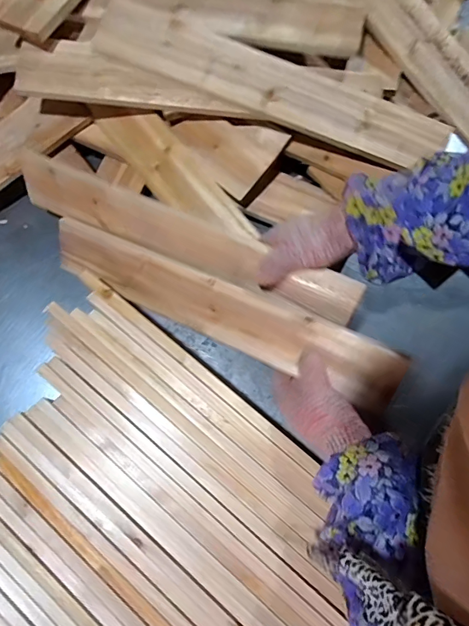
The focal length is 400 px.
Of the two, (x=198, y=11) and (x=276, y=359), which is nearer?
(x=276, y=359)

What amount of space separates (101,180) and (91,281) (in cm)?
13.2

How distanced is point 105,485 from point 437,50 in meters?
0.733

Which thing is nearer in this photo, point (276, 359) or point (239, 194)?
point (276, 359)

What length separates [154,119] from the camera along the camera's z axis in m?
0.586

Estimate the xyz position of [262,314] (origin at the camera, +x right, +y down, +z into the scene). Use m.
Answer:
(0.033, 0.002, 0.481)

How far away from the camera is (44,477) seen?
1.552 ft

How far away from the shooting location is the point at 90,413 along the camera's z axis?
0.493 m

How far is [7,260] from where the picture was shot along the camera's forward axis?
2.094ft

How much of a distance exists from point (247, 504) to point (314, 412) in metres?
0.139

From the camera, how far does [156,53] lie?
0.544m

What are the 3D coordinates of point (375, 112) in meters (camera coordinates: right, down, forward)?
(0.195, -0.276, 0.558)

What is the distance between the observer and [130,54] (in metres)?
0.547

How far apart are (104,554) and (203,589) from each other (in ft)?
0.381

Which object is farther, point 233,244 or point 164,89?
point 164,89

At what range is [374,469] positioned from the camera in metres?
0.382

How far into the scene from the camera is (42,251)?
637 mm

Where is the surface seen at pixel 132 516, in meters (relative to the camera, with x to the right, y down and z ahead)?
(-0.117, 0.232, 0.462)

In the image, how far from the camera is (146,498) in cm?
46.6

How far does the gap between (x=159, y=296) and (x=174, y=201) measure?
149 millimetres

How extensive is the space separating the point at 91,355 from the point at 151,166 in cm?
28.7
